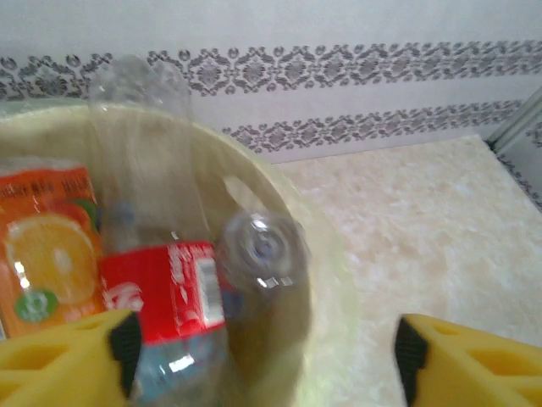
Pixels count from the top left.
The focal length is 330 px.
the orange-label bottle at column 46, row 263 horizontal side vs hand:
left
the yellow bag at column 326, row 288 distance from fingertips (centimetres):
10.1
gap fingertips the red-label bottle at column 165, row 293 (centimetres):
8.3
